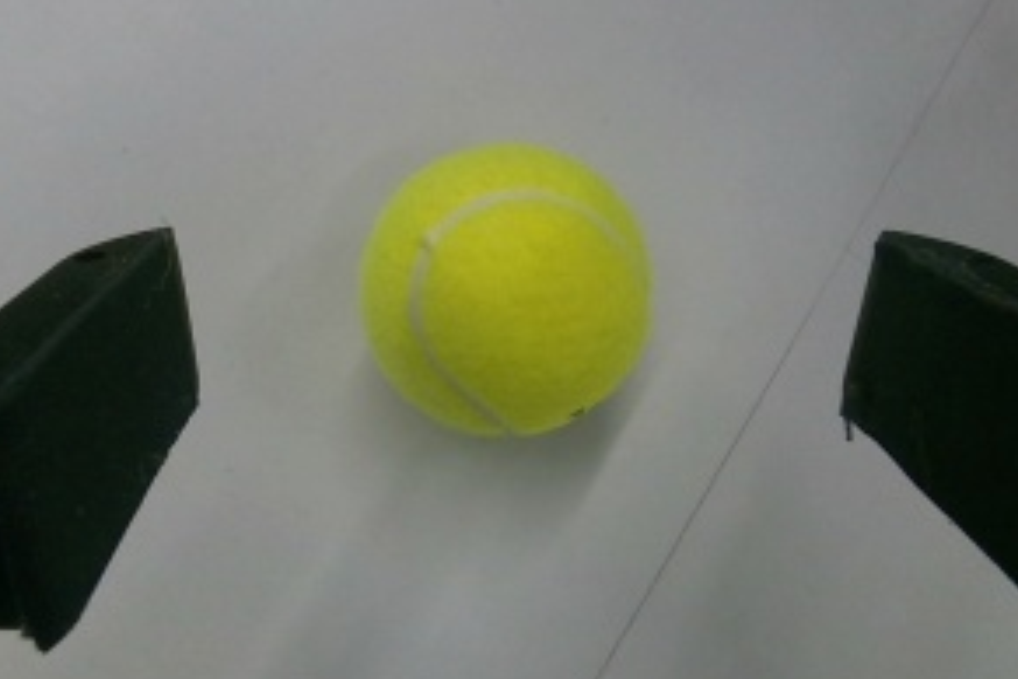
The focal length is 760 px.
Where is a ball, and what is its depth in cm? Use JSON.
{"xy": [509, 288], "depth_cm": 14.5}
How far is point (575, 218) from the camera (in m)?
0.15
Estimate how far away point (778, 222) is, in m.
0.23
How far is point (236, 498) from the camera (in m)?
0.18
